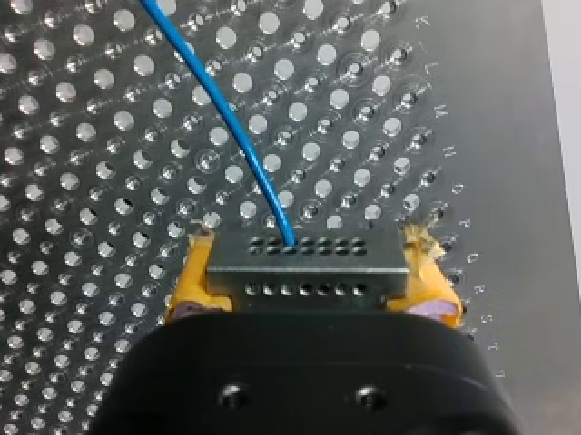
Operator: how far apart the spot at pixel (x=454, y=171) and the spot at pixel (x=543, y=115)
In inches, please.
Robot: approx. 1.8 in
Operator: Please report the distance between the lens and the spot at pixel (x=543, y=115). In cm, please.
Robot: approx. 24.9 cm
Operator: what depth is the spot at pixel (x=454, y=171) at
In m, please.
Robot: approx. 0.263 m
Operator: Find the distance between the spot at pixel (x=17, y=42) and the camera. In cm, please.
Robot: approx. 25.0 cm
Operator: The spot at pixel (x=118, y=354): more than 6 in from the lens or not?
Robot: yes
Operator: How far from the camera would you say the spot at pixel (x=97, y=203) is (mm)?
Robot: approx. 282 mm
